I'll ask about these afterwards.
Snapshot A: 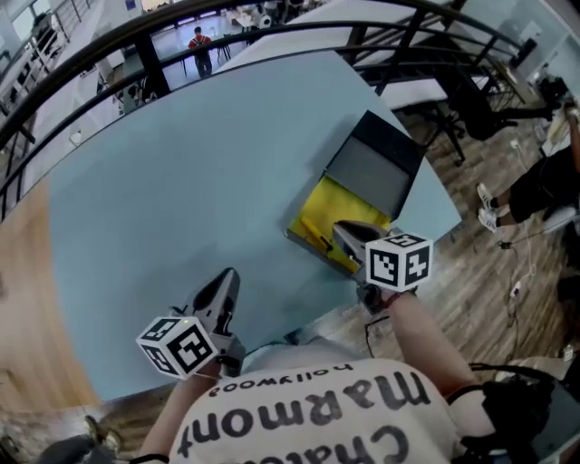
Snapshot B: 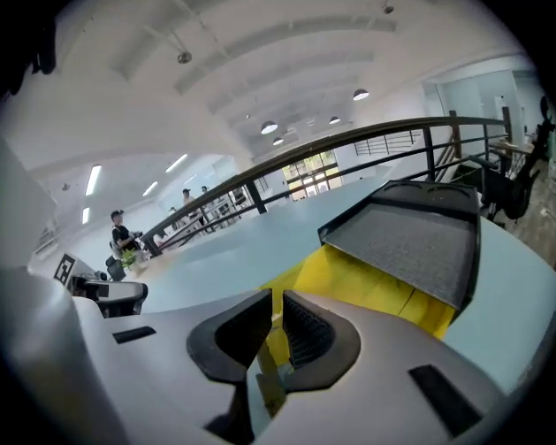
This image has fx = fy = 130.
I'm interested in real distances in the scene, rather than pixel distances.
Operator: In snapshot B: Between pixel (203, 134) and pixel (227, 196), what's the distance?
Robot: 1.82 m
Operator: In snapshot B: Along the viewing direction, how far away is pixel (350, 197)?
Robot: 0.48 m
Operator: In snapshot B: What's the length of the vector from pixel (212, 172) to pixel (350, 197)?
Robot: 5.28 m
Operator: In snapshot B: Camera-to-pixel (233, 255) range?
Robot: 0.43 m
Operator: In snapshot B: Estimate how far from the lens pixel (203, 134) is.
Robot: 2.82 m
